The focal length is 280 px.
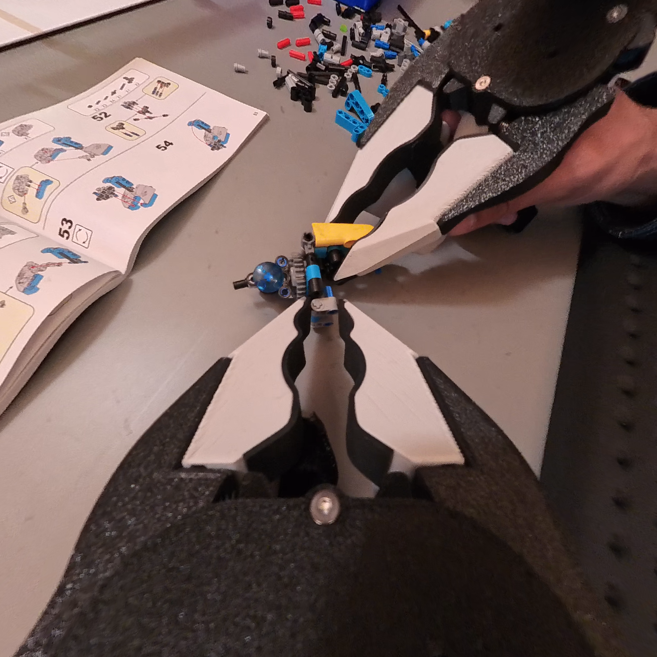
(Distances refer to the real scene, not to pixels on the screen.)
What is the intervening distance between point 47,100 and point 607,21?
1.131 feet

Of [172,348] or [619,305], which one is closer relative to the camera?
[172,348]

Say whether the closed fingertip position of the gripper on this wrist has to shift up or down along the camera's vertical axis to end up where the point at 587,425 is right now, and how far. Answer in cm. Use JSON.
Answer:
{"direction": "down", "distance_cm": 7.1}

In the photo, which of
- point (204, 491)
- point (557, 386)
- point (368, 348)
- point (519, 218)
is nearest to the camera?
point (204, 491)

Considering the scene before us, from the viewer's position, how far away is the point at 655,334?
0.185m

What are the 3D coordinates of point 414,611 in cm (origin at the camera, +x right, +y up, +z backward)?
(1.2, -4.1, -4.0)

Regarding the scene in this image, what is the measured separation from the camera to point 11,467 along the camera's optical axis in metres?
0.130

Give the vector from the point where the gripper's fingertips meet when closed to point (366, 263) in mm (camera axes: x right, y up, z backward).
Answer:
(22, 22, -3)

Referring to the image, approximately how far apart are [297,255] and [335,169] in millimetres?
119

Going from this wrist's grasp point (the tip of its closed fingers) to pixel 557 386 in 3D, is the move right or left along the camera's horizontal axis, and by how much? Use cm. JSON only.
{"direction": "right", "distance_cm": 15.2}

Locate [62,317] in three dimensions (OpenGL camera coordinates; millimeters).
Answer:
(-138, 6, -143)

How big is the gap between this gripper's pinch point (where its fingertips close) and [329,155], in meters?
0.155

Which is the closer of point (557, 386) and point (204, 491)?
point (204, 491)

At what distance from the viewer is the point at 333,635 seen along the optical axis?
1.49 inches

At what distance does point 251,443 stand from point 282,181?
0.208 metres

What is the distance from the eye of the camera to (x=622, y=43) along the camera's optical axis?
100mm

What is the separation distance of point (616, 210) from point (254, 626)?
0.330 metres

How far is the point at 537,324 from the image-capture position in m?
0.201

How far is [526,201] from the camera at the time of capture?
0.490ft

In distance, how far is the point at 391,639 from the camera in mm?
38

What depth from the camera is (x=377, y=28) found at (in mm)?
310

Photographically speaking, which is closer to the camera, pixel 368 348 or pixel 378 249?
pixel 368 348

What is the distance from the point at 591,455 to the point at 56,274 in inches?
12.02

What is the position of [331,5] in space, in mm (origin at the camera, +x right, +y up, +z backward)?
(3, 376, -322)

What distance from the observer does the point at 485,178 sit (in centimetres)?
12.3

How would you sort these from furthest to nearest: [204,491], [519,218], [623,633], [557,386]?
[519,218] → [557,386] → [623,633] → [204,491]

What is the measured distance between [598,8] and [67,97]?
33.3 cm
